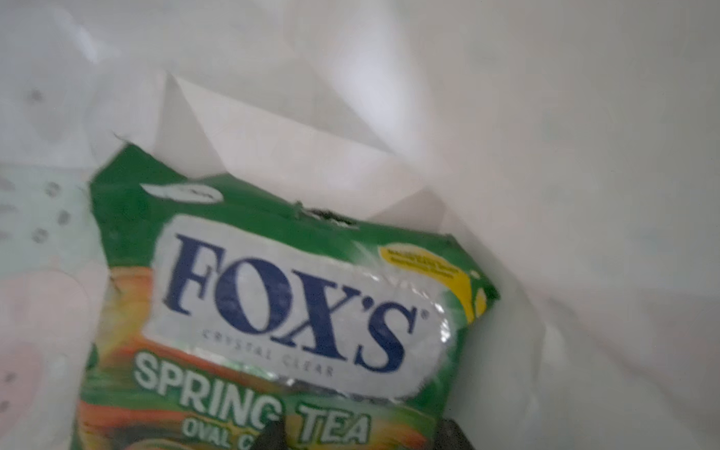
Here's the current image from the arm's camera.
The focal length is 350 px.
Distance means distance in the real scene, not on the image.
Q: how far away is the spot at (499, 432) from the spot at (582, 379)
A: 1.2 inches
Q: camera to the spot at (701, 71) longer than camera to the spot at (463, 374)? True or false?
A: false
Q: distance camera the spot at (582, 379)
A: 3.3 inches
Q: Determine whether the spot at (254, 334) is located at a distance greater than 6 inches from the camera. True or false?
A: false
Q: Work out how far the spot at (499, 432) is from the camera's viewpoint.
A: 3.9 inches
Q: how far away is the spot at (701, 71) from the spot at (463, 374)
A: 3.6 inches
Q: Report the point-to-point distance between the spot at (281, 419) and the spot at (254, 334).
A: 0.9 inches
